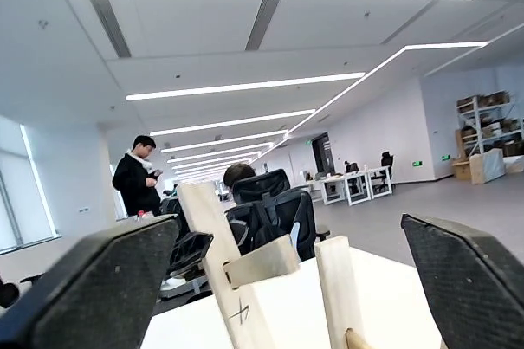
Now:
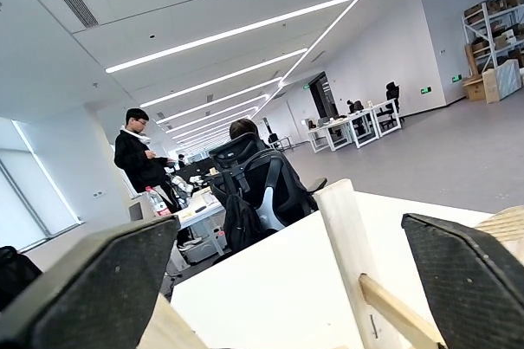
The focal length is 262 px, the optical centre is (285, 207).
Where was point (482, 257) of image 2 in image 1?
on the gripper
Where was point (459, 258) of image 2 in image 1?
on the gripper
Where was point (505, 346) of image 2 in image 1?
on the gripper
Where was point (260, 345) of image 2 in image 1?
out of view
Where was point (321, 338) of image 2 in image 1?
out of view
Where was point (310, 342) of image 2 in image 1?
out of view
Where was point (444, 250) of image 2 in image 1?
on the gripper
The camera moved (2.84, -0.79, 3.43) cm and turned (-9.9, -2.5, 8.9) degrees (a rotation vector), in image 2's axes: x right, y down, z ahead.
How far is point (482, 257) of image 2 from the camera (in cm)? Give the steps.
Same point in image 1: it moves with the camera, so can't triangulate
Estimated depth ≈ 6.2 cm
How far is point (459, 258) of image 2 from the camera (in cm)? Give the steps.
Same point in image 1: it moves with the camera, so can't triangulate
Estimated depth ≈ 6.8 cm
